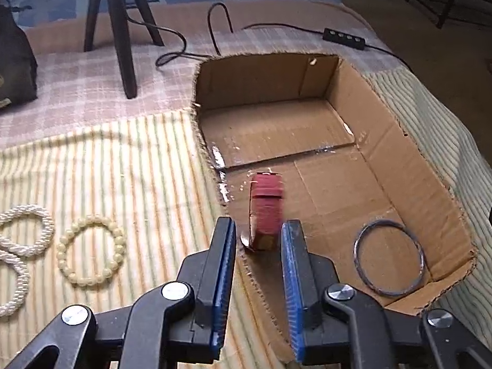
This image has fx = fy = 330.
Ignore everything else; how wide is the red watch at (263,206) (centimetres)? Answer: 2.3 cm
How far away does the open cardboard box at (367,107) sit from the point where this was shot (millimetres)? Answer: 324 mm
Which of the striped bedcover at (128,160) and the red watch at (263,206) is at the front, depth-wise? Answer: The red watch
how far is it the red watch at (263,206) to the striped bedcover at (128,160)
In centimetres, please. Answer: 14.6 cm
